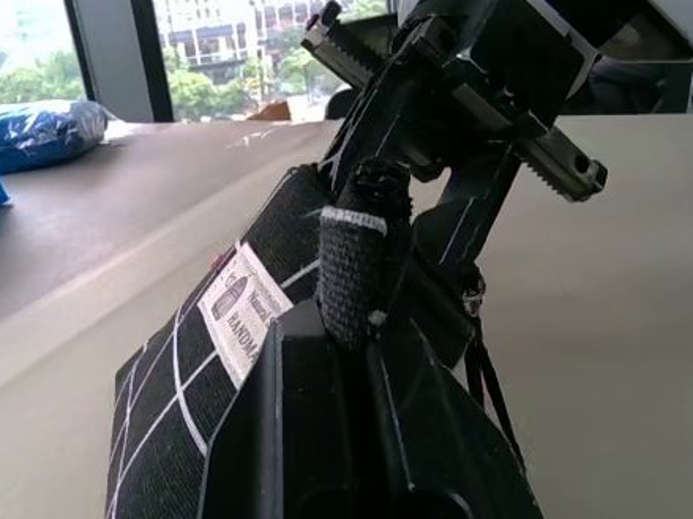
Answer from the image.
- depth of the small white rectangular label near x=245, y=314
Report lengths in m. A rough figure will do.
= 0.15
- I need to know: is the spot at pixel x=116, y=180 over 1 m from the camera? Return a boolean.
= False
- Guess how far the spot at pixel x=97, y=190 is from the lens. Report lengths in m. A rough figure will do.
= 0.56
